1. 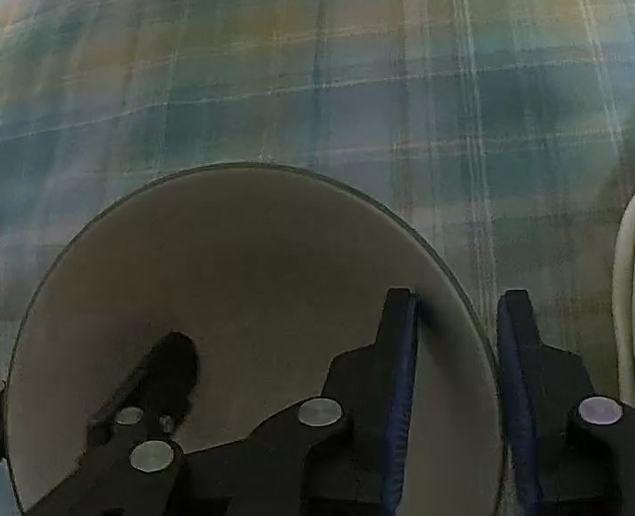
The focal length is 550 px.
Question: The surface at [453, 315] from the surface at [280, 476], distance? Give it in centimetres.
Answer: 5.5 centimeters

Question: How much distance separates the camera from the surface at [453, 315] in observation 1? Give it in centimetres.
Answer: 11.2 centimeters

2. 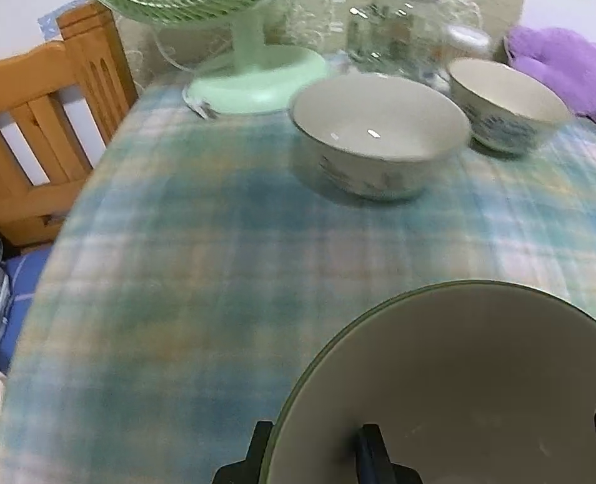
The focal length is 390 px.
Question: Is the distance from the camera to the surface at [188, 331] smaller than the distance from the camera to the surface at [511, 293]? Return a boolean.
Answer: false

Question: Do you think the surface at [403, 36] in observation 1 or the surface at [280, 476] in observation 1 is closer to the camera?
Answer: the surface at [280, 476] in observation 1

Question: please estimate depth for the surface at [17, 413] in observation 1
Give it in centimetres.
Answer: 13.6 centimeters

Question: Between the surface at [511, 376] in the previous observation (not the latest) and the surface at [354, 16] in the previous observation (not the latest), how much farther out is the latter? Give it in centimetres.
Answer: 11.6 centimeters

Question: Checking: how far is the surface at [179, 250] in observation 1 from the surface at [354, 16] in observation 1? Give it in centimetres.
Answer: 12.5 centimeters

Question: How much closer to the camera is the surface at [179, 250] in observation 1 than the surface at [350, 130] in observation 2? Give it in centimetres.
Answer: 14.7 centimeters

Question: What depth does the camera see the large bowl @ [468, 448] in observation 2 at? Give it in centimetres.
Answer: 11.0 centimeters

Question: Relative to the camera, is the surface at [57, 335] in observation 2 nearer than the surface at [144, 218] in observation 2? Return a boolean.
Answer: true

